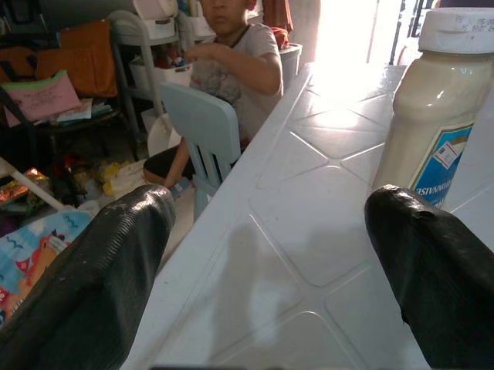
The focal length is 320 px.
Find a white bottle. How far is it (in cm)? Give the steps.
Pixel: (444, 86)
Edges: (400, 85), (476, 115)
Apparent span = sqrt((476 - 400)^2 + (115 - 85)^2) = 82 px
Physical span ≈ 4.6 cm
Distance from the camera = focal length * physical span / apparent span = 320 * 4.6 / 82 = 18.0 cm
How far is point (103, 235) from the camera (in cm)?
6.7
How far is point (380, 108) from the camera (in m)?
0.454
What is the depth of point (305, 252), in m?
0.213
